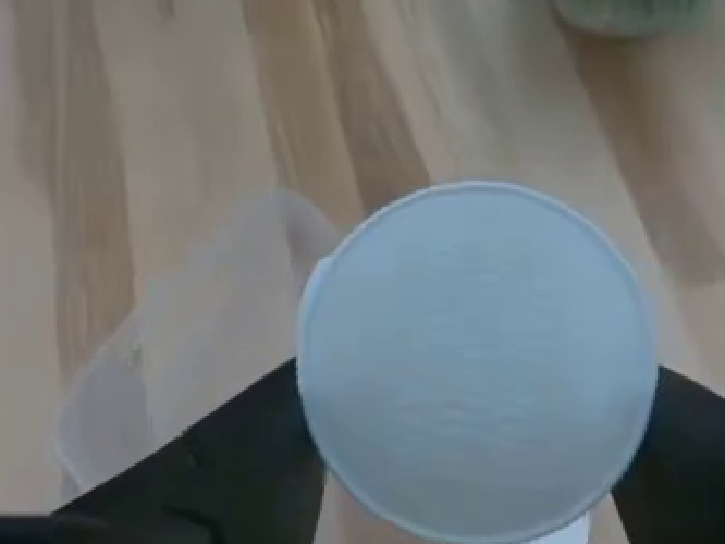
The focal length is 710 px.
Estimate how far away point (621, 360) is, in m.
0.085
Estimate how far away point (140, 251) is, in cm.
38.9
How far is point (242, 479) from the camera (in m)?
0.065
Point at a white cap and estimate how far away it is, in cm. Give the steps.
Location: (477, 371)
Endpoints: (299, 364), (656, 364)
Size in the image = 656 - 299 = 357 px
Physical size ≈ 4.4 cm
Distance from the camera = focal length × physical size / size in the image = 710 × 4.4 / 357 = 8.8 cm
